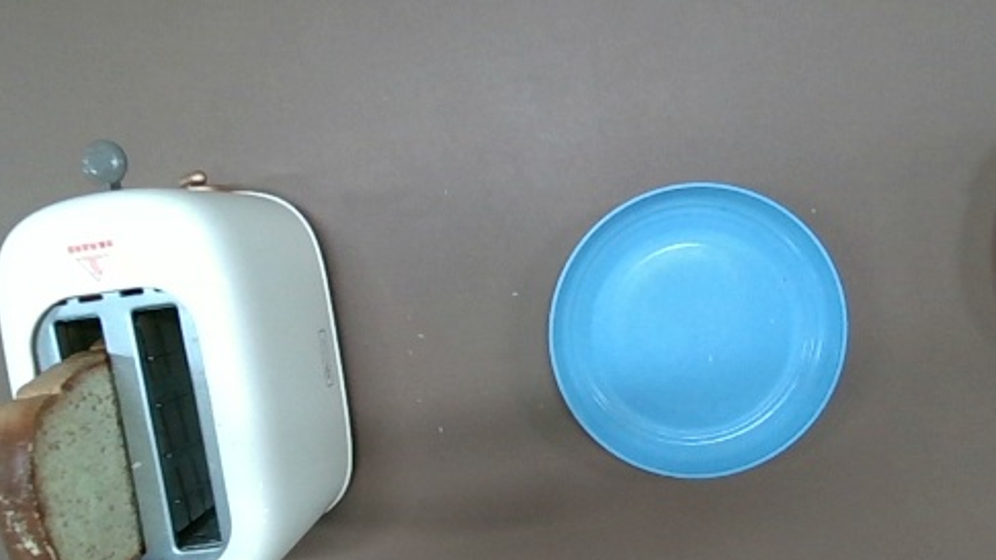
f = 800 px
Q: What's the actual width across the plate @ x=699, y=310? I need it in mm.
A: ~199 mm
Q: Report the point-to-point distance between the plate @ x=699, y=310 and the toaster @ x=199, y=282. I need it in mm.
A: ~319 mm
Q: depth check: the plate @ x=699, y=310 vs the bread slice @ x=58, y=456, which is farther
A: the plate
